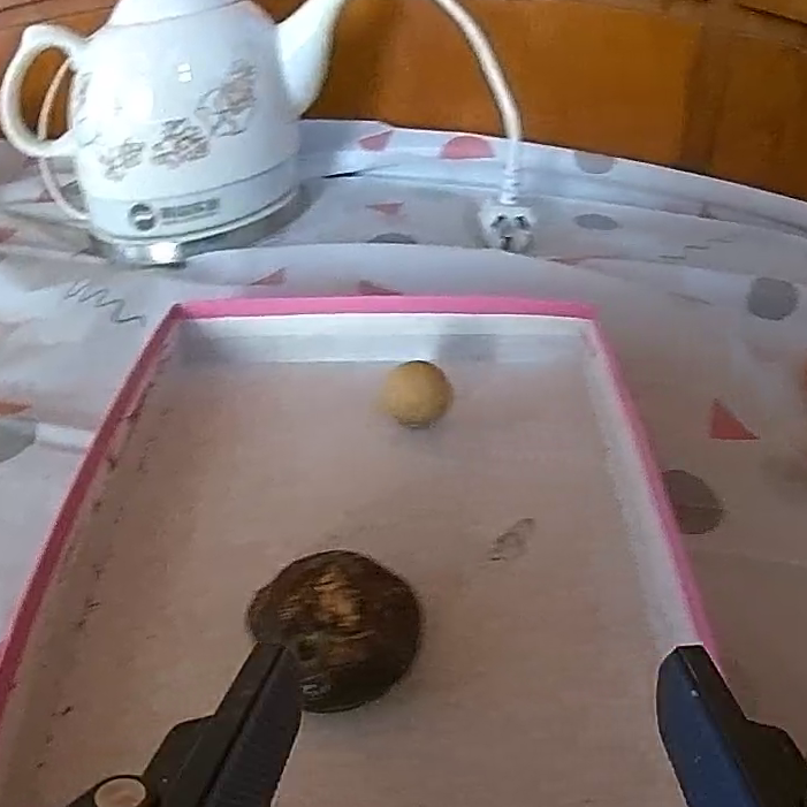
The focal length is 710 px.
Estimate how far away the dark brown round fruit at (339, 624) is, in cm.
19.4
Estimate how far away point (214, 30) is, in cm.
32.4
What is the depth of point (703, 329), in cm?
34.6
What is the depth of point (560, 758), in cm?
18.0
